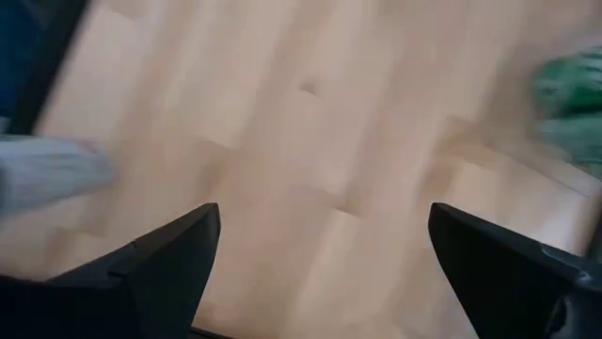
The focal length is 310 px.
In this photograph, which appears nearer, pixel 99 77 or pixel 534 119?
pixel 99 77

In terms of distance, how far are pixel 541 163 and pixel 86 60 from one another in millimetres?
595

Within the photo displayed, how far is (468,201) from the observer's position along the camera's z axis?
418mm

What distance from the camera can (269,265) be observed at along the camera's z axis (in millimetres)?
376

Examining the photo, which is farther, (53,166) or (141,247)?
(53,166)

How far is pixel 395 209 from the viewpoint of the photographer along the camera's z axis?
401 millimetres

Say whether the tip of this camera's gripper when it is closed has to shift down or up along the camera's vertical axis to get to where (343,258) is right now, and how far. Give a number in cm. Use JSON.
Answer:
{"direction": "down", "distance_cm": 9.5}

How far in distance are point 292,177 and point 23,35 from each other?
0.32 meters

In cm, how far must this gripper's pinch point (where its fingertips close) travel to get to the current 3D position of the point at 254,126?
26.9

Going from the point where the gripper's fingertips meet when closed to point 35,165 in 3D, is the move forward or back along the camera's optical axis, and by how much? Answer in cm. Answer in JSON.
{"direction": "forward", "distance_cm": 12.2}

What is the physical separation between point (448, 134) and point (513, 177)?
12.1cm

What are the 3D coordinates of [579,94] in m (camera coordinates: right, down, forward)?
(0.331, -0.089, 0.358)

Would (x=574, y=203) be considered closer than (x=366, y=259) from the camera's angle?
No

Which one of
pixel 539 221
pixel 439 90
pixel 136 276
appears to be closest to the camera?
pixel 136 276

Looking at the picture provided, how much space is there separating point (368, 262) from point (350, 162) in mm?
133

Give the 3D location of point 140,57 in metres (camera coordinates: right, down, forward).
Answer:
(-0.175, -0.124, 0.335)

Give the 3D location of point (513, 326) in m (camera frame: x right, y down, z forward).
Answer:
(0.054, 0.040, 0.077)

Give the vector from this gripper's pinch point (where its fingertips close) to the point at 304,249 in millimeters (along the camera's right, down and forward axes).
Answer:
(-5, 80, 273)

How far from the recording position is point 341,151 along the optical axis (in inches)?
15.02

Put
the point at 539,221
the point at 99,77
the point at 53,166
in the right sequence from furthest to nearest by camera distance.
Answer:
the point at 539,221 > the point at 99,77 > the point at 53,166

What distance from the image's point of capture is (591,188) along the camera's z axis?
17.69 inches

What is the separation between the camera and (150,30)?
1.096 ft

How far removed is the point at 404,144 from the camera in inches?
15.57

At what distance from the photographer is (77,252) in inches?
13.29

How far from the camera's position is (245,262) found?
370mm

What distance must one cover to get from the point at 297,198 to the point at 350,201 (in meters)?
0.07

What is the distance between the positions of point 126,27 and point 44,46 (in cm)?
8.2
